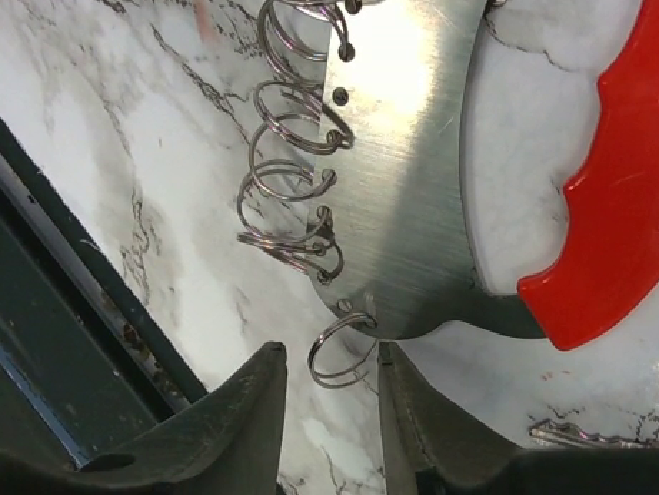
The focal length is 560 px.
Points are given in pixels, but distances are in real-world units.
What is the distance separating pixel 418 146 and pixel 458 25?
0.091 feet

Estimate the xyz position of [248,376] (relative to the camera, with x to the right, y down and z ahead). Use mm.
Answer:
(-17, 27, 114)

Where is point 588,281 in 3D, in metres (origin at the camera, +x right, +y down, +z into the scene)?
(0.057, 0.007, 0.122)

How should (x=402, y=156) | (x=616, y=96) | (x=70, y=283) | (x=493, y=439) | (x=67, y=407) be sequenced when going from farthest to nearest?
(x=67, y=407) > (x=70, y=283) > (x=402, y=156) > (x=616, y=96) > (x=493, y=439)

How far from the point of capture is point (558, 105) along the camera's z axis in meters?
0.118

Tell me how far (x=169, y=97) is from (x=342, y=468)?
0.128 m

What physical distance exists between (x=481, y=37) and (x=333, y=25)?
0.033 m

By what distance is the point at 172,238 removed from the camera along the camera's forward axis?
18.4 cm

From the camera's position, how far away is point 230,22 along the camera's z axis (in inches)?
5.86

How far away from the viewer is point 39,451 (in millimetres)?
268

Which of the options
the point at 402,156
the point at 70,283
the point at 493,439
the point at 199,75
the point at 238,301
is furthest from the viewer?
the point at 70,283

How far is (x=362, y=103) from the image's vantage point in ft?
0.444

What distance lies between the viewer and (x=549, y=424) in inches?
5.58

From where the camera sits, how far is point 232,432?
0.279 ft

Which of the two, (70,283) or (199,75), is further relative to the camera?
(70,283)

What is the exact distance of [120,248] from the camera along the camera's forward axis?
197mm

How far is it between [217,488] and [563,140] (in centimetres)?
9.7

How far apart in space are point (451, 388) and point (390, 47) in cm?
8.9

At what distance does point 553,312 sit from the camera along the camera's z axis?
127 mm

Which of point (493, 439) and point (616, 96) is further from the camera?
point (616, 96)

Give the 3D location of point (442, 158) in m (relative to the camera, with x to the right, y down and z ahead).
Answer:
(0.027, -0.021, 0.132)

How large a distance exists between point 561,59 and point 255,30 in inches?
2.95
